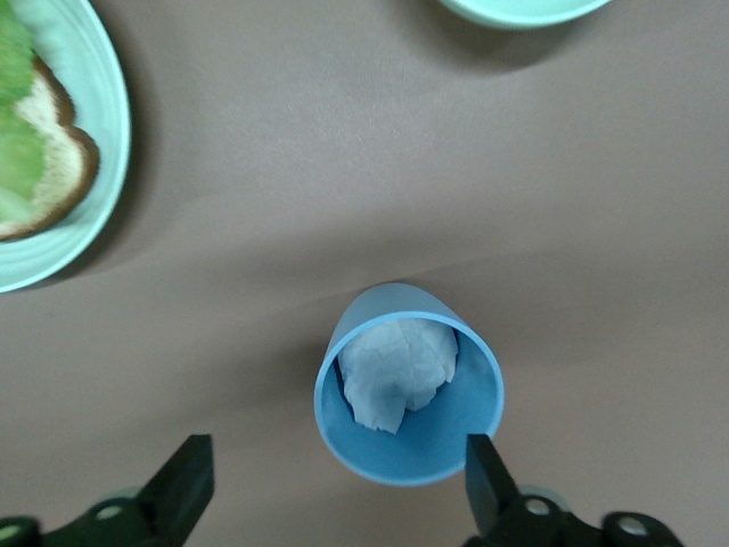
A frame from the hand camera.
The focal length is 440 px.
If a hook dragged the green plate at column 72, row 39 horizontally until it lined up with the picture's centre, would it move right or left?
Right
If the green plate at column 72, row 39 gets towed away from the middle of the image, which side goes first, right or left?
Left
